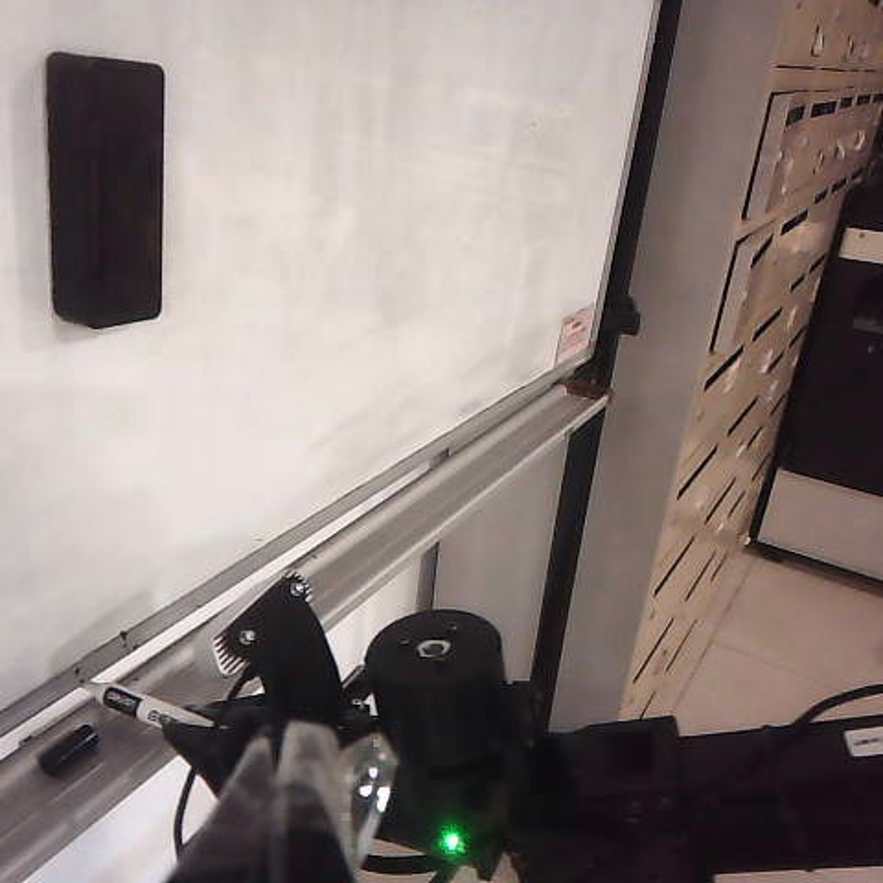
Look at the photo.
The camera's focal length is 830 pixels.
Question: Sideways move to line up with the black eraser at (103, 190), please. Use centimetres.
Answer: Left 11.2 cm.

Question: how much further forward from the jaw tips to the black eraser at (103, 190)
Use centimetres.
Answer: 33.8 cm.

